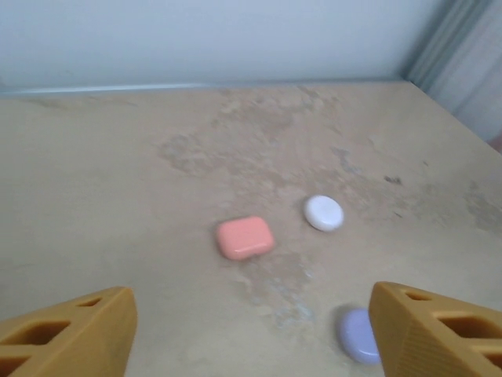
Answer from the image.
The true width of the white case seen at <323, 213> is 5.1 centimetres.
The z-distance from the camera to the purple case seen at <359, 335> is 28.5 centimetres.
The distance between the lens and the pink case seen at <245, 237> is 33.2 centimetres.
